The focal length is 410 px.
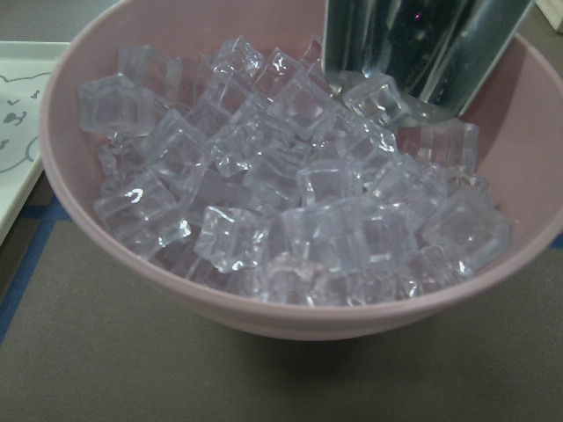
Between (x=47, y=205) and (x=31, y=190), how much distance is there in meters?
0.01

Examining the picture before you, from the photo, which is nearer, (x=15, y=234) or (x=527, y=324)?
(x=527, y=324)

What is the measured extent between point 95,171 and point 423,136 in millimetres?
147

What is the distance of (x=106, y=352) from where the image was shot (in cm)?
19.8

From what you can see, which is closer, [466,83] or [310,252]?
[310,252]

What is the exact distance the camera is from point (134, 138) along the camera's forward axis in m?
0.17

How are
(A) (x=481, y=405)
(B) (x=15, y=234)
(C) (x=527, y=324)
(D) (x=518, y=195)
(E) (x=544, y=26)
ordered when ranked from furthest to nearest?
1. (E) (x=544, y=26)
2. (B) (x=15, y=234)
3. (C) (x=527, y=324)
4. (A) (x=481, y=405)
5. (D) (x=518, y=195)

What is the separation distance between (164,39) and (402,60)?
11.5cm

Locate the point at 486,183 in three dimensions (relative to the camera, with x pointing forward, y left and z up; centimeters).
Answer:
(17.4, -8.7, 1.3)

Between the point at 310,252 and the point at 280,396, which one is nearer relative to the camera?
the point at 310,252

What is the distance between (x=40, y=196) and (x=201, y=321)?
135mm

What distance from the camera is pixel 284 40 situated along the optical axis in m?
0.23

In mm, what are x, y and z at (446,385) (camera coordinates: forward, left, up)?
(186, -75, -78)

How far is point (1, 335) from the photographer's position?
0.668 ft

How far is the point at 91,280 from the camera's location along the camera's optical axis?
0.721 ft

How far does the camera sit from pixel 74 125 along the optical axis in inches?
6.10

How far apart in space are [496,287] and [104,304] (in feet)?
0.67

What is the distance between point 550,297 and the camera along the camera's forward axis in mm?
208

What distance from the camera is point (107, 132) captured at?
0.17 meters

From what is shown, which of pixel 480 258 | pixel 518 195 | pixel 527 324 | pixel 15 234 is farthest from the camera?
pixel 15 234

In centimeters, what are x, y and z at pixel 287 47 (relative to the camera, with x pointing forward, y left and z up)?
(23.0, -0.3, 9.4)

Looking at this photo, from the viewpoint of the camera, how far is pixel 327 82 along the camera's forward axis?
220mm

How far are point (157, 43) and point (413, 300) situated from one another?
0.17 metres
